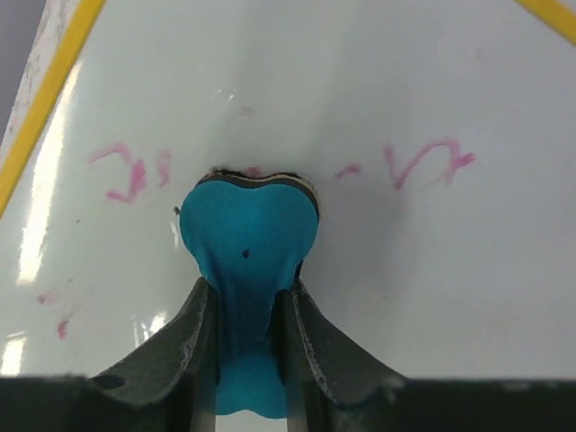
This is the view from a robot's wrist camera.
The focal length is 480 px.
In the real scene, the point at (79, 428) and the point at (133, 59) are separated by 11.7 cm, point to point.
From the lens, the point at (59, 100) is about 13.6 cm away.
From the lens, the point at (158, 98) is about 14.0 cm away.
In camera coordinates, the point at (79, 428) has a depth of 4.1 cm.
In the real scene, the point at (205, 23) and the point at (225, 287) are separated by 7.5 cm, point to point.
